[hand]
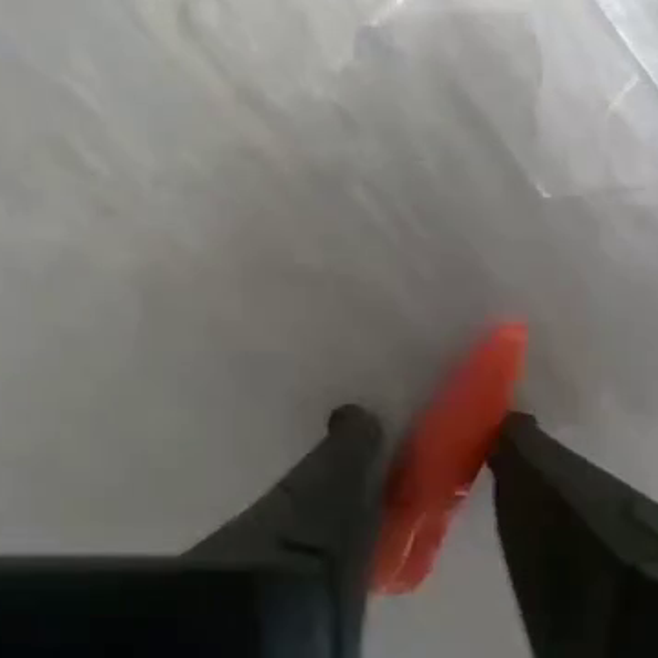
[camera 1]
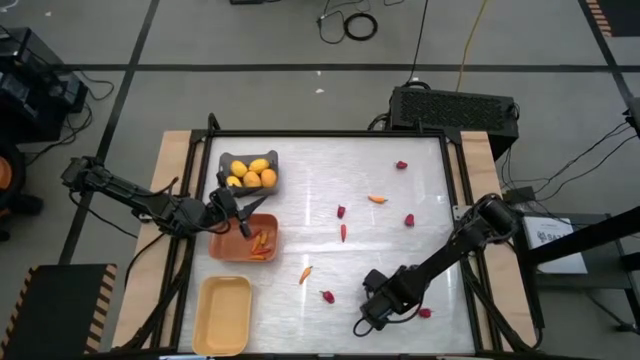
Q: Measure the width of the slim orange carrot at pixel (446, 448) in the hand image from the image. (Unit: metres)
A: 0.013 m.
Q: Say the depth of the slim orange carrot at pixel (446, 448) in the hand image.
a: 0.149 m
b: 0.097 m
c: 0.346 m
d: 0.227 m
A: b
